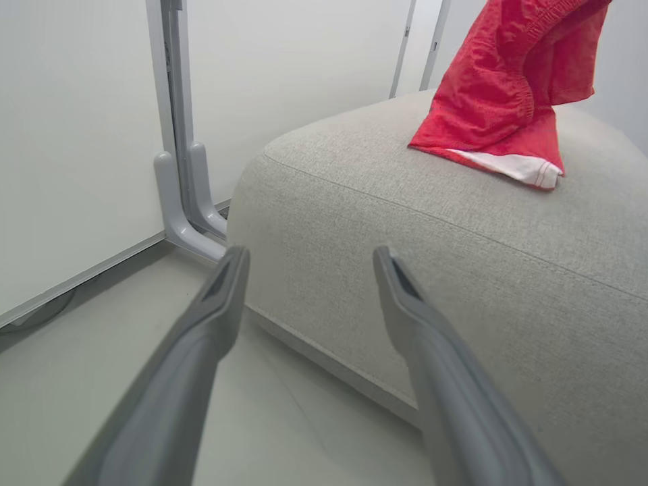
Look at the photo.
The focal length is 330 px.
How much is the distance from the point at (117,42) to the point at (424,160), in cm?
46.3 centimeters.
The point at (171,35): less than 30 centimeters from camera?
No.
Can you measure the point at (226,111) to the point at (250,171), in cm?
35.3 centimeters.
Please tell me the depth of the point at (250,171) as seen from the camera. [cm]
41.4 centimeters.
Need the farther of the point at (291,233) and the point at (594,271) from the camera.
The point at (291,233).
